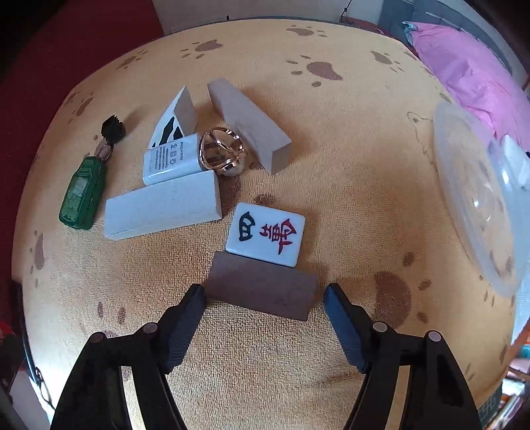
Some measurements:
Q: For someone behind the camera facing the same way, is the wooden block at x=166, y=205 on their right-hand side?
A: No.
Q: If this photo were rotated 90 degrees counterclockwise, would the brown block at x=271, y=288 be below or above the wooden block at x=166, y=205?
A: Above.
